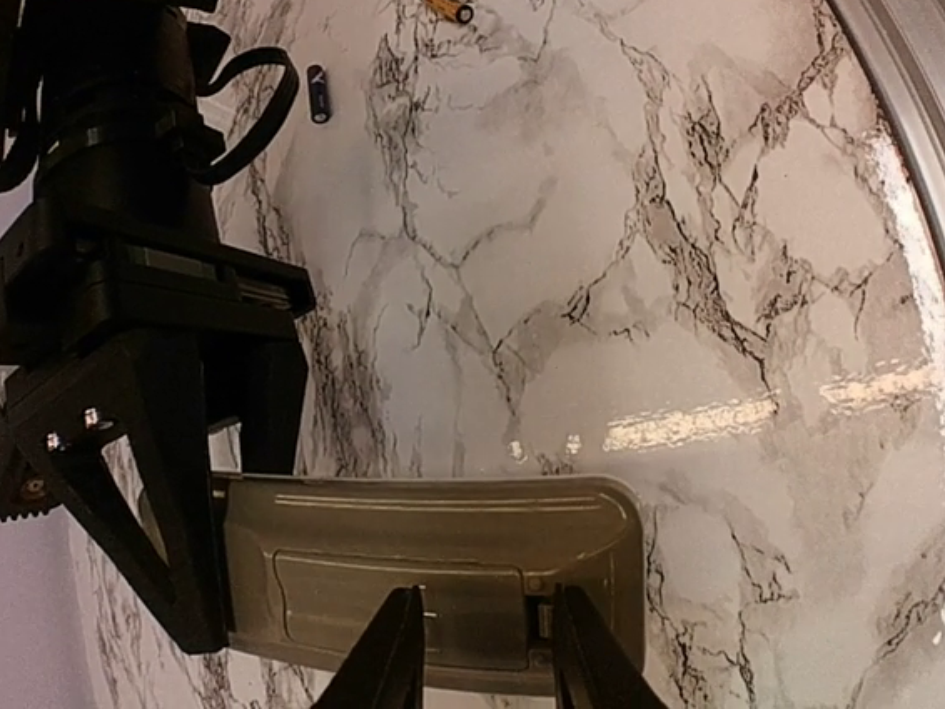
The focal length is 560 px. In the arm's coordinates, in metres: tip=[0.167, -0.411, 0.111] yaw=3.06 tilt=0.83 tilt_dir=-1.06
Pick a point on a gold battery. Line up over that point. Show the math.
Gold battery: at (458, 12)
Spot straight below the gripper: (498, 607)
Gap right in the picture: about -0.066 m
Gap up in the picture: about 0.243 m
Picture right, in the arm's axes = (cos(yaw), sin(yaw)) = (cos(3.06), sin(3.06)) = (-0.997, 0.082)
Picture up, in the arm's axes = (-sin(yaw), cos(yaw)) = (-0.082, -0.997)
Move = gap right * picture right + gap up * picture up = -0.066 * (-0.997, 0.082) + 0.243 * (-0.082, -0.997) = (0.046, -0.248) m
Goal = tip + move = (0.167, -0.411) + (0.046, -0.248) = (0.213, -0.659) m
Distance to move = sqrt(0.046^2 + (-0.248)^2) = 0.252 m
Lined up before moving (within 0.02 m)? 0.252 >= 0.02, so no
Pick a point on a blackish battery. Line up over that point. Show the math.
Blackish battery: at (316, 75)
Spot straight below the gripper: (498, 607)
Gap right in the picture: about -0.169 m
Gap up in the picture: about 0.249 m
Picture right, in the arm's axes = (cos(yaw), sin(yaw)) = (cos(3.06), sin(3.06)) = (-0.997, 0.082)
Picture up, in the arm's axes = (-sin(yaw), cos(yaw)) = (-0.082, -0.997)
Move = gap right * picture right + gap up * picture up = -0.169 * (-0.997, 0.082) + 0.249 * (-0.082, -0.997) = (0.148, -0.262) m
Goal = tip + move = (0.167, -0.411) + (0.148, -0.262) = (0.315, -0.673) m
Distance to move = sqrt(0.148^2 + (-0.262)^2) = 0.301 m
Lined up before moving (within 0.02 m)? 0.301 >= 0.02, so no
